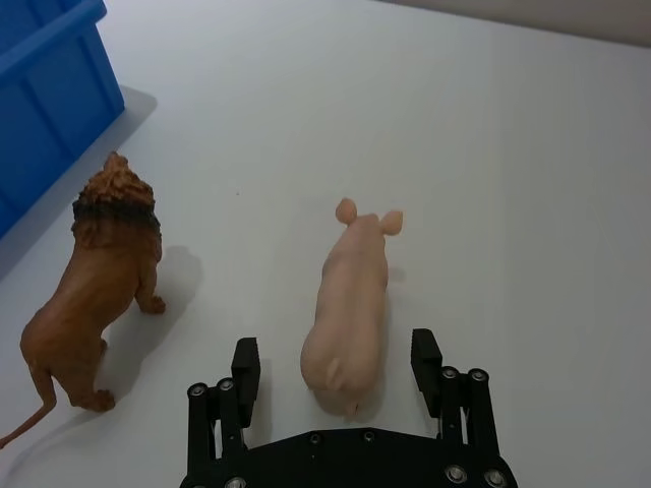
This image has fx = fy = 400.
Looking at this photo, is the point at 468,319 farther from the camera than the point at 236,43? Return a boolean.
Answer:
false
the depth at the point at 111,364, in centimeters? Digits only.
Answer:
18.1
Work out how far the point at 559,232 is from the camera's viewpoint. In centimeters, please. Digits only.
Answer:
23.9
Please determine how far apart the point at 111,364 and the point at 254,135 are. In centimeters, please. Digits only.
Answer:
16.8
